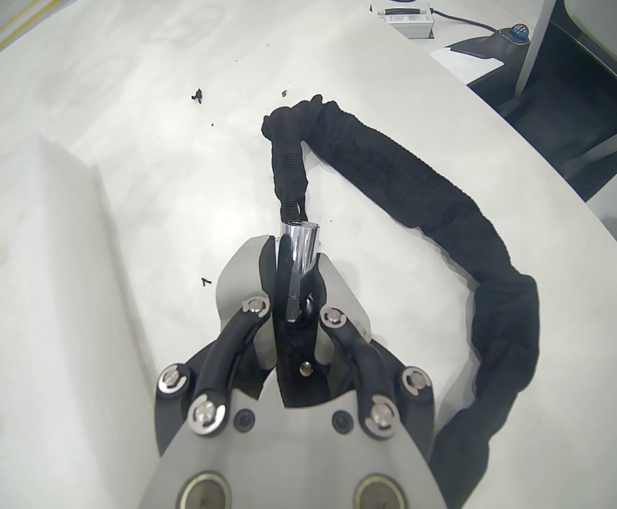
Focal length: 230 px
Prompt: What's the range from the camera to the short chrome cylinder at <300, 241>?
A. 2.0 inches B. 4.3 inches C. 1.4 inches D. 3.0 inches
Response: B.

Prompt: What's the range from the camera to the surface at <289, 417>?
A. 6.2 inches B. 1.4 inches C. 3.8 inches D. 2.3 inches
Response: D.

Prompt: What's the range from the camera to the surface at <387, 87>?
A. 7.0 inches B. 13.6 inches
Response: A.

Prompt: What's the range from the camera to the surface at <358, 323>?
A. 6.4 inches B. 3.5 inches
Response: B.

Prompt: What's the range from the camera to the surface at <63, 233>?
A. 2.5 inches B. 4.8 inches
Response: B.

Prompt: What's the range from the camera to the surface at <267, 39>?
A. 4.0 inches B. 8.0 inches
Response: B.

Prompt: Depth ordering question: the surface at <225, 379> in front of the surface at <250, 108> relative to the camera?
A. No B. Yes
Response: B.

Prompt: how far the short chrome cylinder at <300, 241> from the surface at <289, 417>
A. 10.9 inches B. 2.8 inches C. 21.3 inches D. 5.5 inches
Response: B.

